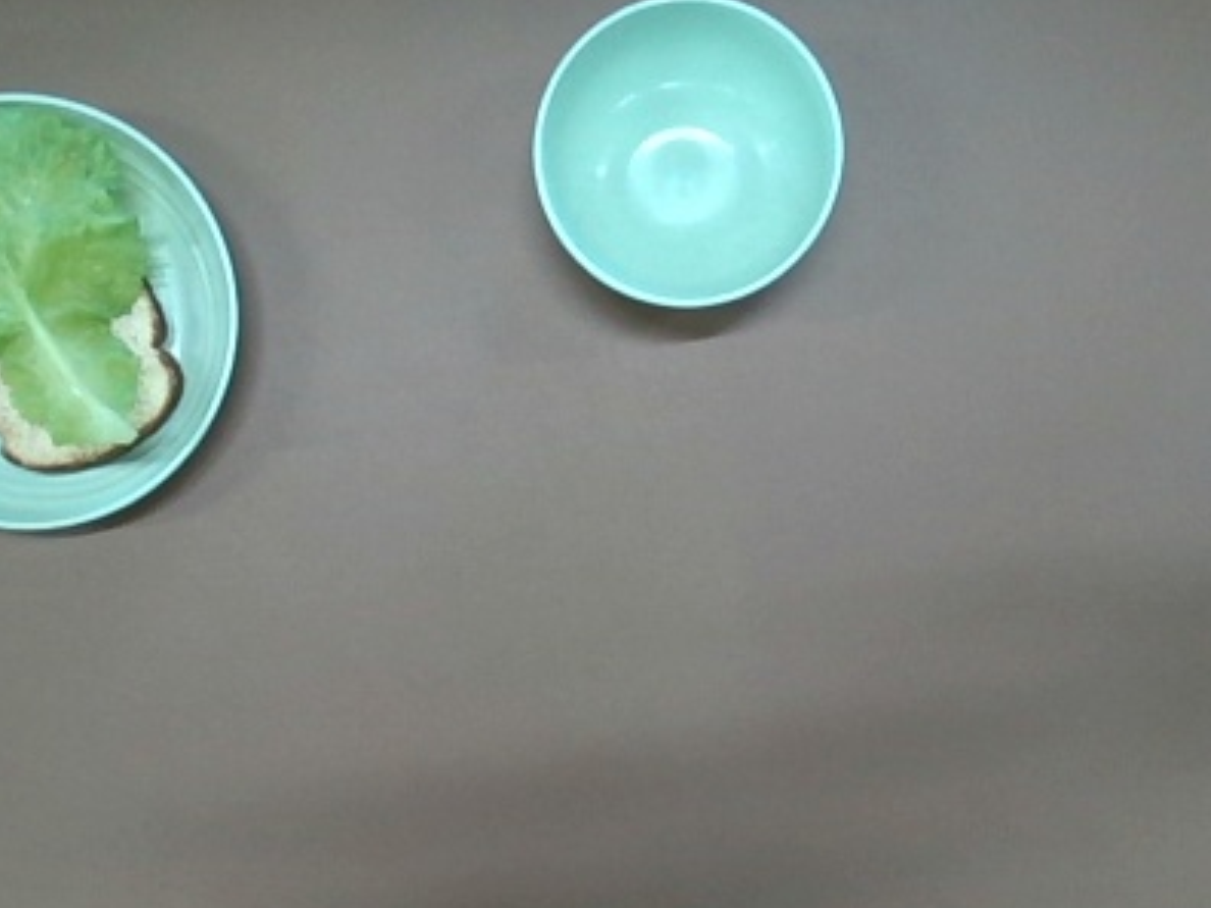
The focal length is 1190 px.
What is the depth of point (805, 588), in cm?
58.2
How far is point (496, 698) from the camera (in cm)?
58.4
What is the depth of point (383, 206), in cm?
56.8
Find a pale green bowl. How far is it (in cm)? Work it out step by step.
Location: (686, 129)
Endpoints: (578, 260), (799, 40)
Size in pixels = √((799 - 578)² + (260 - 40)²) = 312 px
Real size ≈ 13.4 cm
Depth = focal length · real size / size in pixels = 1190 · 13.4 / 312 = 51.1 cm
